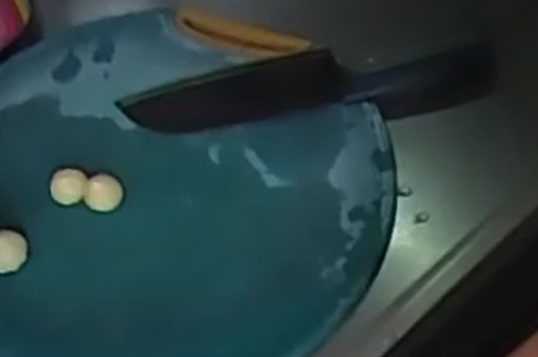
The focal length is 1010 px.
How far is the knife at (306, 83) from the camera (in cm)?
75.2
